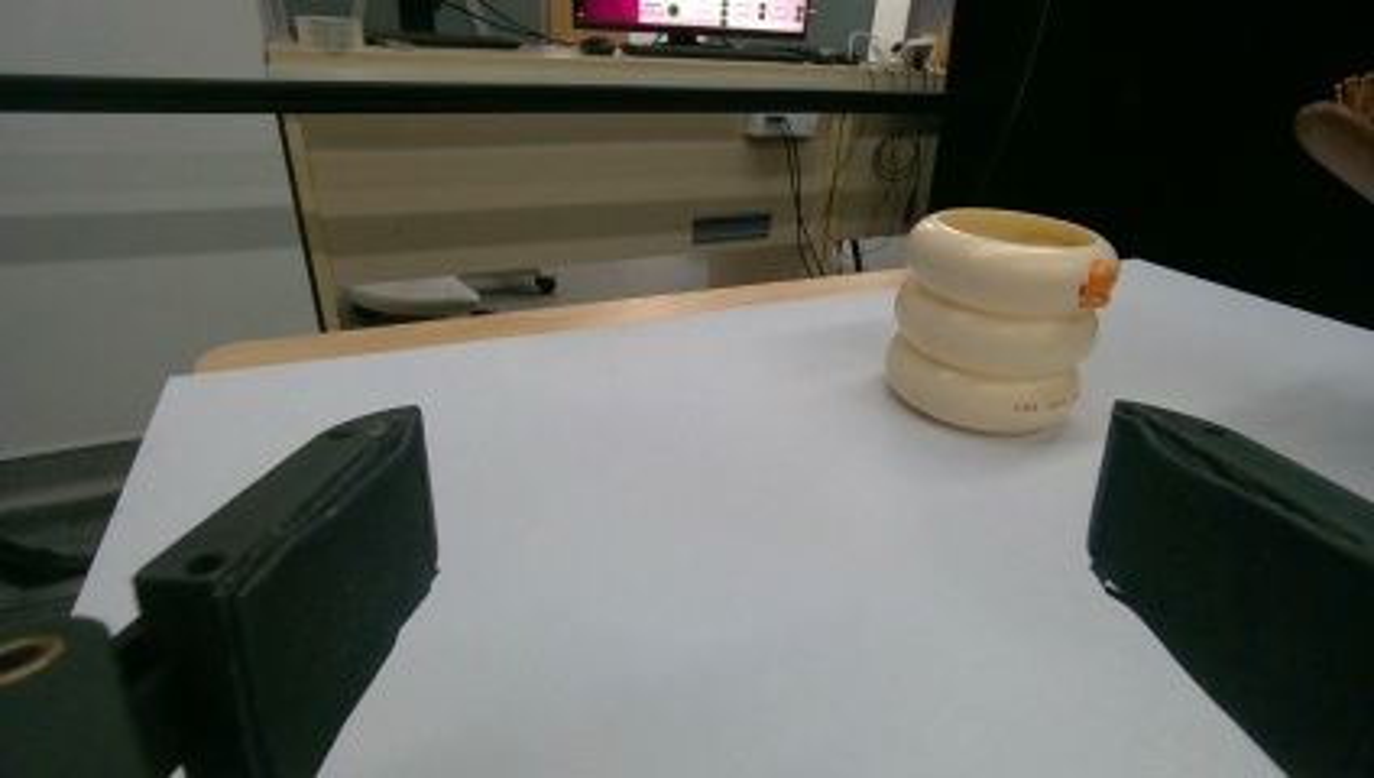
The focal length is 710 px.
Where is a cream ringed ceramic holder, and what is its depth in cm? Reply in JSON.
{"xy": [993, 319], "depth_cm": 33.9}
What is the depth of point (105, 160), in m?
1.115
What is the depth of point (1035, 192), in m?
1.514
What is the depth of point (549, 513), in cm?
29.1
